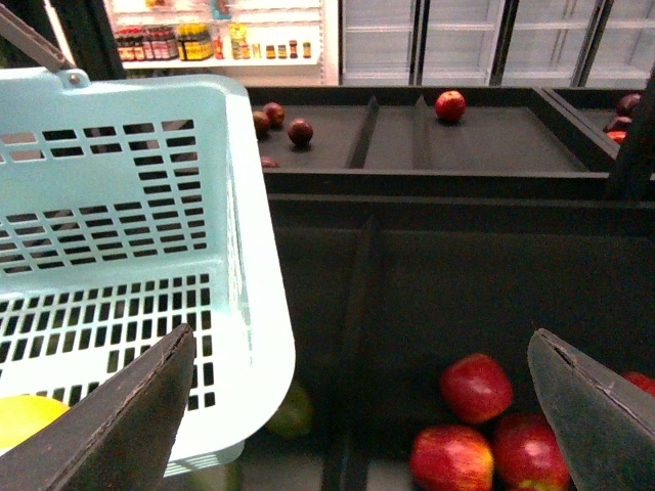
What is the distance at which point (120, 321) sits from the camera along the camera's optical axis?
15.23 inches

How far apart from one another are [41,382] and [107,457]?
35.4 centimetres

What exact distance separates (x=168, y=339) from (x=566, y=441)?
8.9 centimetres

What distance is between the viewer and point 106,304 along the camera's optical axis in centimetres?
40.4

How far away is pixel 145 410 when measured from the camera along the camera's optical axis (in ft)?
0.250

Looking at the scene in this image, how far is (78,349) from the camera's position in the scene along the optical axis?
36.7 cm

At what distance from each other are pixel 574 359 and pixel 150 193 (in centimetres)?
37.4

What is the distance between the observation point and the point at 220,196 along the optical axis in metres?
0.383

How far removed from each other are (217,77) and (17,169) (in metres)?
0.179

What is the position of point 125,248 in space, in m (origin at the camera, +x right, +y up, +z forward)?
(-0.202, 0.002, 0.405)

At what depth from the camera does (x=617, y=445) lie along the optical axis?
73 millimetres

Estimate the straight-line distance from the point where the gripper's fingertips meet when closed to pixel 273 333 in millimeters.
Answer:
82

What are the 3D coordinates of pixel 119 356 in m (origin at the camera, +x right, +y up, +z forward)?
(-0.185, -0.094, 0.359)

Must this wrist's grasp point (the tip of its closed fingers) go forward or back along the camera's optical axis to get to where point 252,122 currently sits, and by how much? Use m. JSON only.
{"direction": "forward", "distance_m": 0.189}

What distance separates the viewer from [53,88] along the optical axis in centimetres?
29.8

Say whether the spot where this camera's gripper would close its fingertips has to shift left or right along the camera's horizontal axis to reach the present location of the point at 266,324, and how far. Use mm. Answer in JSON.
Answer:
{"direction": "left", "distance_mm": 35}

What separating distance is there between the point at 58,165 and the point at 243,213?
0.700 feet

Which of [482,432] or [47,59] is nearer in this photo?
[47,59]

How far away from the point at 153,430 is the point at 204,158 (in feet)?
1.018

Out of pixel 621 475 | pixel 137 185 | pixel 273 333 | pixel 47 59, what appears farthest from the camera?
pixel 137 185

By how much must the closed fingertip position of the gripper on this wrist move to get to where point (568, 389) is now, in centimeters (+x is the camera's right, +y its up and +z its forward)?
(4.3, -0.7, -1.6)

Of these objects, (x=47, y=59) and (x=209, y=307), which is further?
(x=209, y=307)

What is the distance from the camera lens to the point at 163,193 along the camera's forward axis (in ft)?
1.226

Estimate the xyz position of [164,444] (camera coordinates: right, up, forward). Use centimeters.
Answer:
(-3.4, -4.1, 8.5)

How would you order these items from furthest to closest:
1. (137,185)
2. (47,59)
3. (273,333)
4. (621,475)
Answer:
1. (137,185)
2. (47,59)
3. (273,333)
4. (621,475)

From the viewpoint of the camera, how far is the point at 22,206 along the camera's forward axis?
1.150 feet

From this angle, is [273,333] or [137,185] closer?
[273,333]
